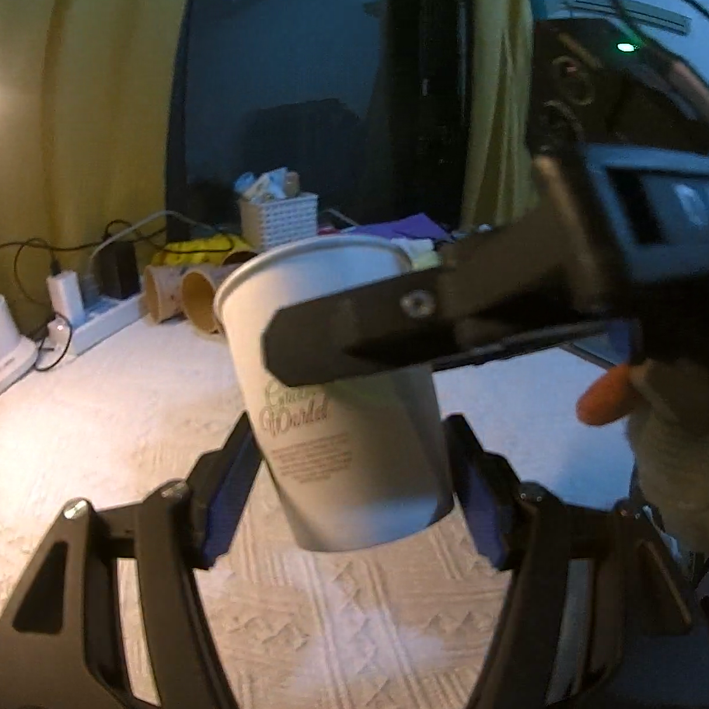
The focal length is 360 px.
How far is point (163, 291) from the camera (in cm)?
37.3
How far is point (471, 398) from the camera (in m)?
0.291
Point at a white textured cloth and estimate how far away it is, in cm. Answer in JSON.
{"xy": [383, 629], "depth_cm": 12.8}
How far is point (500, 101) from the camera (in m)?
0.887
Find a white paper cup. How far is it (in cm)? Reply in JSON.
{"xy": [354, 453], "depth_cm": 8.5}
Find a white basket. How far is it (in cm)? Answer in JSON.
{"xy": [280, 222], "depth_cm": 50.3}
